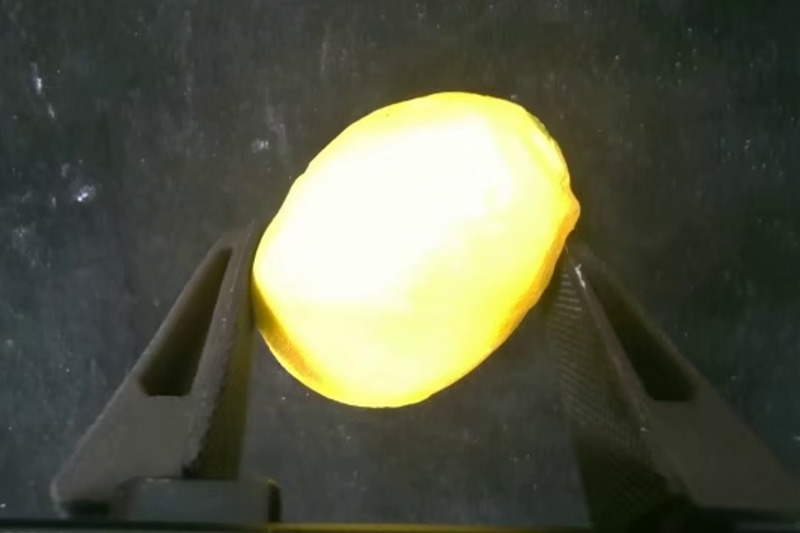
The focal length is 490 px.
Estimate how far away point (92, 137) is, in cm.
15.1
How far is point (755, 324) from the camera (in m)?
0.133
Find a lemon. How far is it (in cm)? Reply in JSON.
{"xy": [413, 244], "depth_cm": 9.3}
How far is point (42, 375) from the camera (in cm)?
18.1
